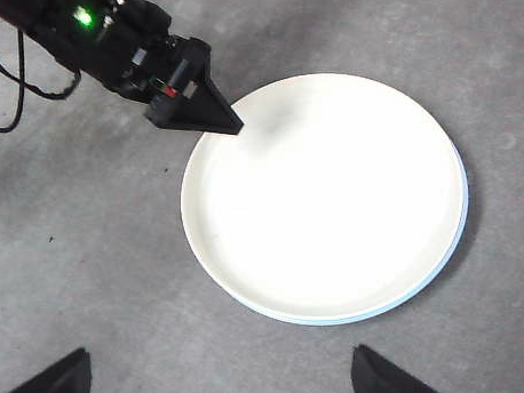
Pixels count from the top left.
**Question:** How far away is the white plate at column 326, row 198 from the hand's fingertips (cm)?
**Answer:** 29.7 centimetres

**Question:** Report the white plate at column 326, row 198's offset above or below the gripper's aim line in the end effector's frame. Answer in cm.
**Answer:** down by 4.2 centimetres

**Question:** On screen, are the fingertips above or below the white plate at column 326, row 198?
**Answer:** below

